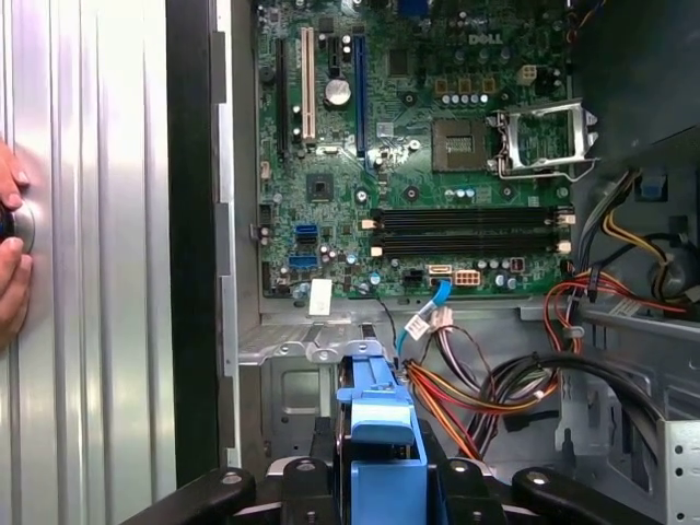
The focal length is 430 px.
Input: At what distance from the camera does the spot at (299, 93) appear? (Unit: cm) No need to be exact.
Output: 34
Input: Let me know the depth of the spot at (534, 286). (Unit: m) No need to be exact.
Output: 0.34
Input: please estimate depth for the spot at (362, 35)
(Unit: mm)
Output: 338
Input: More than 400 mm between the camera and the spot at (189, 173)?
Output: no
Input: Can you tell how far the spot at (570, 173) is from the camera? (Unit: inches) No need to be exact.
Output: 13
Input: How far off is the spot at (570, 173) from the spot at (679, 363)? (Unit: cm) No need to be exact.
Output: 16
